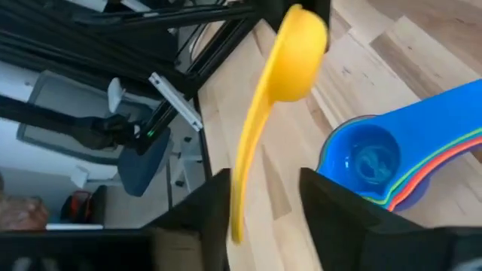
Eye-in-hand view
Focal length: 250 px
would 2 inches of forward travel leave the gripper short of the small yellow plastic measuring cup
Return a boolean.
false
How much should the claw move across and up or down to aim at the small yellow plastic measuring cup?
0.5 inches right, then 1.6 inches up
